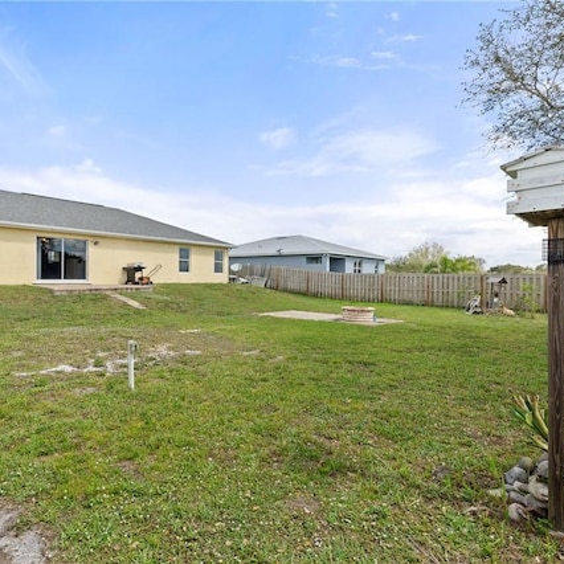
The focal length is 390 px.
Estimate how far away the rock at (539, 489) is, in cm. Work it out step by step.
Edges: (528, 482), (548, 499)
Real span ~ 16.1 cm
Span in pixels = sqrt((548 - 528)**2 + (499 - 482)**2) = 26 px
Depth = focal length * real span / span in pixels = 390 * 16.1 / 26 = 241.5 cm
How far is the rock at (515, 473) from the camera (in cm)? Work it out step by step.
Edges: (504, 475), (529, 475)
Real span ~ 16.9 cm
Span in pixels = 529 - 504 = 25 px
Depth = focal length * real span / span in pixels = 390 * 16.9 / 25 = 263.6 cm
